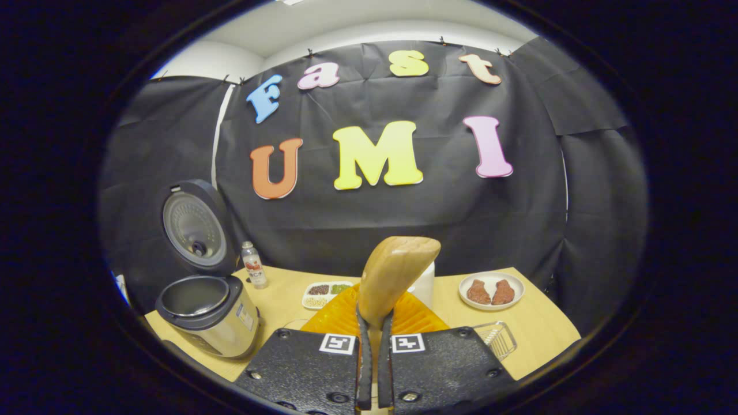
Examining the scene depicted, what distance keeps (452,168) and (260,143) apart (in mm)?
883

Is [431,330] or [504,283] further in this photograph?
[504,283]

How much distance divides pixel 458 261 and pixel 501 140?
1.991 ft

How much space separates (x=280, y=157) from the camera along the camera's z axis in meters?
0.750

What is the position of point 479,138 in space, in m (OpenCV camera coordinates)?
(0.444, -0.335, 0.604)

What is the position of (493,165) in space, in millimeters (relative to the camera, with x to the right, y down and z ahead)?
(488, -205, 596)

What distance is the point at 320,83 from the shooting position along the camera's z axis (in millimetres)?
709

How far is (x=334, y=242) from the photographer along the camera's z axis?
76.1cm

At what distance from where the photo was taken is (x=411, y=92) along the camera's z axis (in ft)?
2.202

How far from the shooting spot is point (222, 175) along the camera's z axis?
72.6cm

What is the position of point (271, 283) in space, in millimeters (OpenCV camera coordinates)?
(-373, 309, 573)

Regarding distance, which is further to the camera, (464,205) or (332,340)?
(464,205)

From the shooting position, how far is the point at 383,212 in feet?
2.363

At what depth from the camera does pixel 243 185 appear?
2.435ft

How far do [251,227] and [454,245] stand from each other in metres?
0.917

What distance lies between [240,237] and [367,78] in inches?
43.79

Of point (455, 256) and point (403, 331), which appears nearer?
point (403, 331)

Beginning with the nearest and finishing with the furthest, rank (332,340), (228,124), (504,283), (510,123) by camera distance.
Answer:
1. (332,340)
2. (504,283)
3. (510,123)
4. (228,124)

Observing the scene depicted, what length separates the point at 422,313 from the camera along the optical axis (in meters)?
0.092

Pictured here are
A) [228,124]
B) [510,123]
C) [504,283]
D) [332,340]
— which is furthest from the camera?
[228,124]

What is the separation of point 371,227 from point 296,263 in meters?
0.407

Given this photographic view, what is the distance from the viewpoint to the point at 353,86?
71.0cm

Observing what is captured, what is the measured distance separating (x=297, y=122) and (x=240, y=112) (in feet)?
1.364
